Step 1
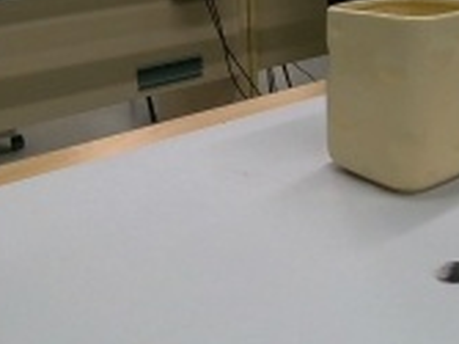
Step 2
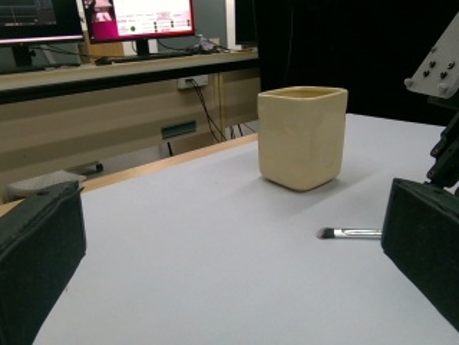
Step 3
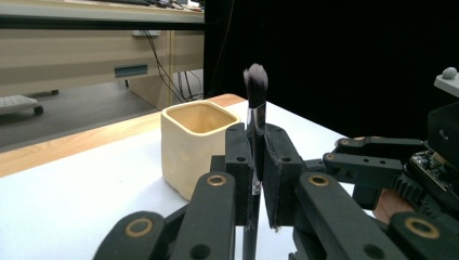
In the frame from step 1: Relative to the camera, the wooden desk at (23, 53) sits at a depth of 56 inches.
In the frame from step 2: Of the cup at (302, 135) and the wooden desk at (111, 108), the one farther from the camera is the wooden desk.
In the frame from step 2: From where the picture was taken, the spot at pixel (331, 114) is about 14 inches away.
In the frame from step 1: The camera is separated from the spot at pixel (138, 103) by 102 inches.
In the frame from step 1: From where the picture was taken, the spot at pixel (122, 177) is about 17 inches away.
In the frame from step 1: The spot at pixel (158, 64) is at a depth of 65 inches.
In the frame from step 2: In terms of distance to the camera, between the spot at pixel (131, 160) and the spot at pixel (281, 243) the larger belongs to the spot at pixel (131, 160).
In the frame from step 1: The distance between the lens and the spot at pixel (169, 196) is 16 inches.
